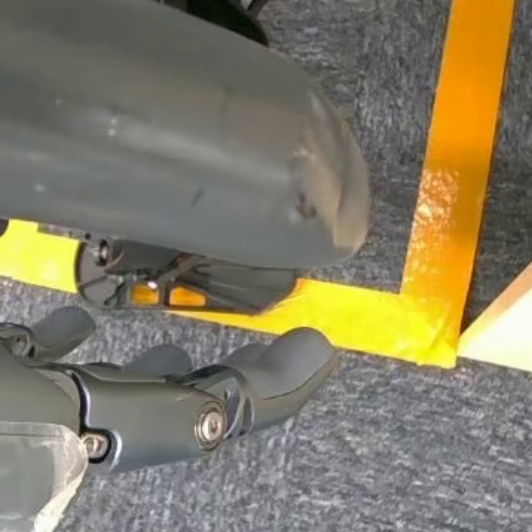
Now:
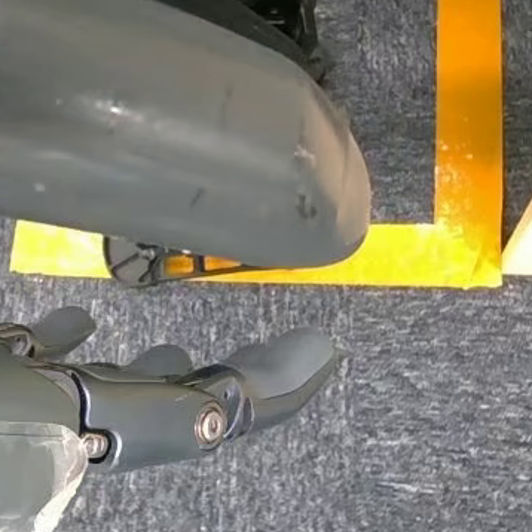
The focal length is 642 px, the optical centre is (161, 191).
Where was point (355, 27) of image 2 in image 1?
[355, 80]
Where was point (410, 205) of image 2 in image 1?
[380, 271]
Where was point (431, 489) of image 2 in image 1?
out of view
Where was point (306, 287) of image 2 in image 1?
[266, 336]
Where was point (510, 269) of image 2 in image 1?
[466, 352]
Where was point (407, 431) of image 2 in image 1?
[340, 494]
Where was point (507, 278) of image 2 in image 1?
[461, 360]
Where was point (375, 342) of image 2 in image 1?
[323, 401]
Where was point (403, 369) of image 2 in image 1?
[346, 432]
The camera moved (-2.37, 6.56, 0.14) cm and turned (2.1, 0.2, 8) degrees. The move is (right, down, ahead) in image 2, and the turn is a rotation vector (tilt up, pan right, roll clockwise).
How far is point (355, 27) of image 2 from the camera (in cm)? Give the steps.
Match in image 1: (355, 80)
Lens distortion: small
With the camera's turn undone = (355, 80) rotated by (-2.1, -0.2, -8) degrees = (336, 79)
Shift in y = 79 - 27 = 52 px
Pixels from centre = 79 - 191 = -112 px
Depth = (focal length × move down - pixels from centre × move ahead) / shift = (642 × 6.56 - (-112) × 0.14) / 52 = (4211.52 - (-15.68)) / 52 = 4227.2 / 52 = 81.3 cm
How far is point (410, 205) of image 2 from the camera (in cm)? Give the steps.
Match in image 1: (380, 271)
Lens distortion: small
With the camera's turn undone = (380, 271) rotated by (-2.1, -0.2, -8) degrees = (389, 264)
Shift in y = 264 - 205 = 59 px
Pixels from centre = 264 - 191 = 73 px
Depth = (focal length × move down - pixels from centre × move ahead) / shift = (642 × 6.56 - 73 × 0.14) / 59 = (4211.52 - 10.22) / 59 = 4201.3 / 59 = 71.2 cm
